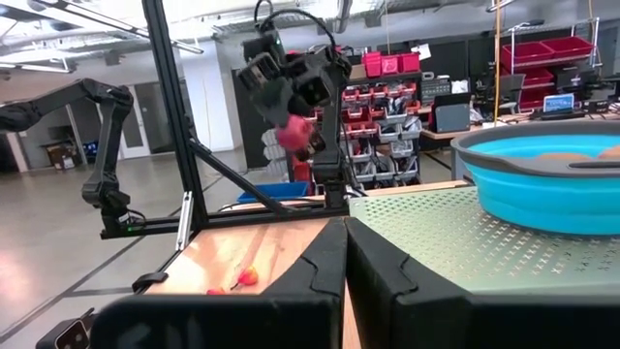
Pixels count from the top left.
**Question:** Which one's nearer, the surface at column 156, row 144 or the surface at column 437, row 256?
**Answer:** the surface at column 437, row 256

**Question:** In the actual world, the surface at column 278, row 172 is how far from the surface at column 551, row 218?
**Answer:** 2744 millimeters

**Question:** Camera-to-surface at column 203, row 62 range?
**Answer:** 5116 millimeters

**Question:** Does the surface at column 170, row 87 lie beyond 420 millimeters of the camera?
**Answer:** yes

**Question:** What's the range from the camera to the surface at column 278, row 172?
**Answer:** 2961 millimeters

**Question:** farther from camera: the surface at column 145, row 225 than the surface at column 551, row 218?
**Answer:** yes

